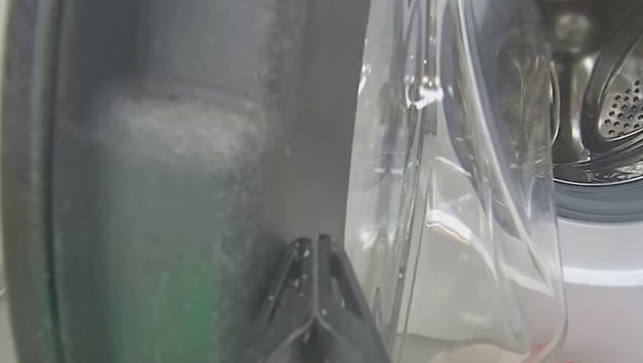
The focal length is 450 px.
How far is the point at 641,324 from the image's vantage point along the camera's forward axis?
0.554 metres

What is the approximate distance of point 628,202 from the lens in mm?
520

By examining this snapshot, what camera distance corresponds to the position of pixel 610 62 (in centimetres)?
79.3

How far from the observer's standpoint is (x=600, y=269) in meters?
0.556

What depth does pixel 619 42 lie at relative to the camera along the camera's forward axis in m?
0.775

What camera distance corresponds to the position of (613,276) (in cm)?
54.9
